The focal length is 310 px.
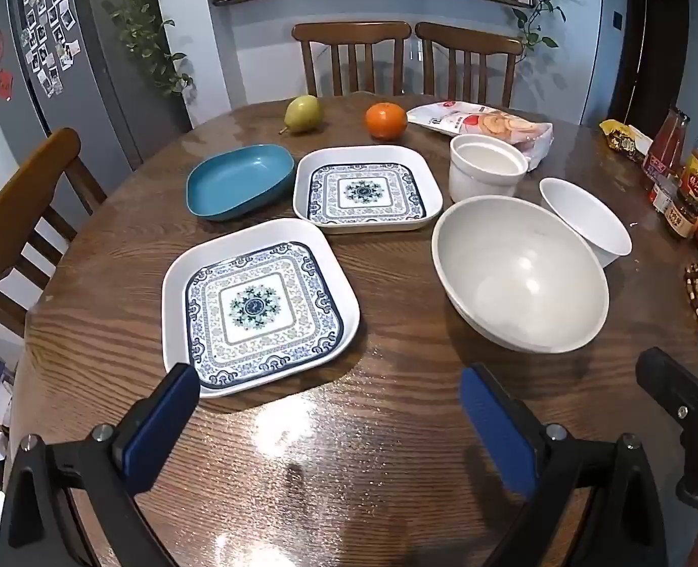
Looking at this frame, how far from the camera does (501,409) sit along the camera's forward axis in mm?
79

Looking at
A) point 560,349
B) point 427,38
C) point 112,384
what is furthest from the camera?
point 427,38

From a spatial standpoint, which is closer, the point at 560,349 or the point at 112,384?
the point at 560,349

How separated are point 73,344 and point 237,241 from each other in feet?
0.68

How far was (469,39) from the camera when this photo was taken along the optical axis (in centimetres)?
84.1

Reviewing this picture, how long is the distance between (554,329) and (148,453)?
0.25m

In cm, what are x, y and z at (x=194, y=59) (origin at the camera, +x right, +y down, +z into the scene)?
(-64.1, -95.2, 93.8)

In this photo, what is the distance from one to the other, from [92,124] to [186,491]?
124.0 centimetres

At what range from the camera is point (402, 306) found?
237 millimetres

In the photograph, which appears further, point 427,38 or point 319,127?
point 427,38

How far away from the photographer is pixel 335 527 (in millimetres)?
141

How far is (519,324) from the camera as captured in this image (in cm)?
21.6

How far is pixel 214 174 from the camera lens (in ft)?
1.17

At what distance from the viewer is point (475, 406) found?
0.10 m

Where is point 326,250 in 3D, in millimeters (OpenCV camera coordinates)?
(-18, -28, 255)

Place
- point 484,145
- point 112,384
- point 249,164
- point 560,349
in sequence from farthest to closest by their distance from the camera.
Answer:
point 249,164 > point 484,145 > point 112,384 > point 560,349

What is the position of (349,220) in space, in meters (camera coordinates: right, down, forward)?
(0.000, -0.060, 0.295)

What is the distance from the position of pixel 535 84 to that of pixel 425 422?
62.99 inches

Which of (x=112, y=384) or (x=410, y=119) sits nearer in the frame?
(x=112, y=384)

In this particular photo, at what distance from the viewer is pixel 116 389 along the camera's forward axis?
0.628ft

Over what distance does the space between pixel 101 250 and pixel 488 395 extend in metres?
0.42

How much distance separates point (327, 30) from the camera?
2.806 feet

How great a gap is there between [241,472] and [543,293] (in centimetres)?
26.2
